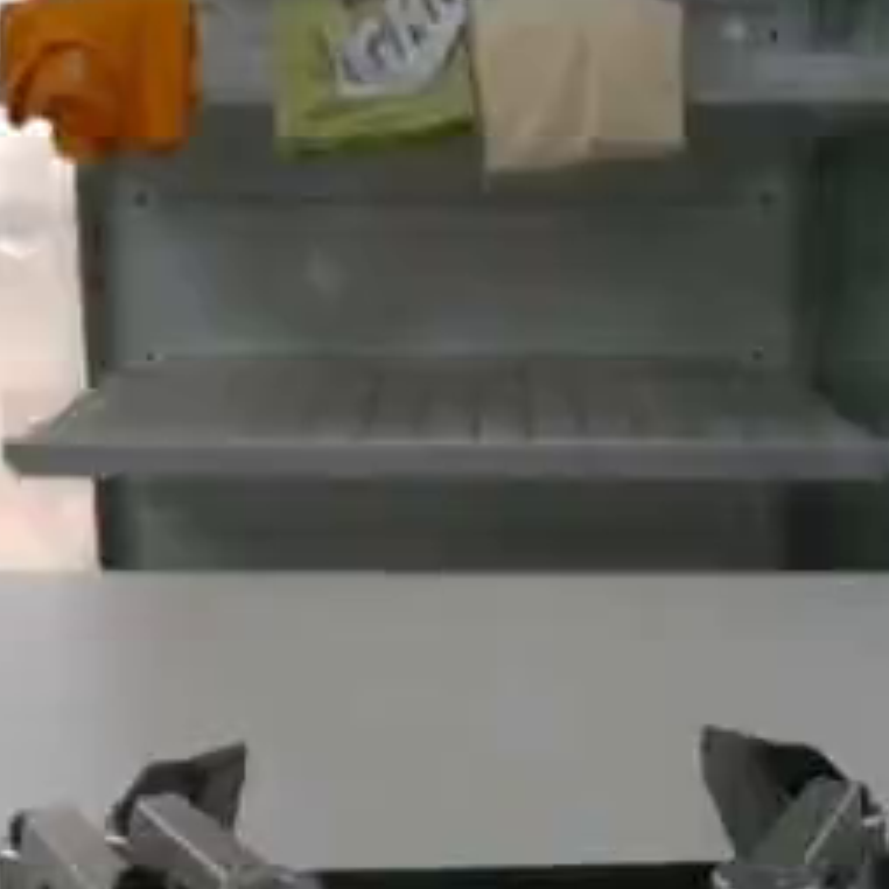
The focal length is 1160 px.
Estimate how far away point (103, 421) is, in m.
1.254
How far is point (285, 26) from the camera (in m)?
1.071
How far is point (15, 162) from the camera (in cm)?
167.6
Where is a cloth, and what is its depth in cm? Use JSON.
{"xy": [575, 47], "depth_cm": 106.2}
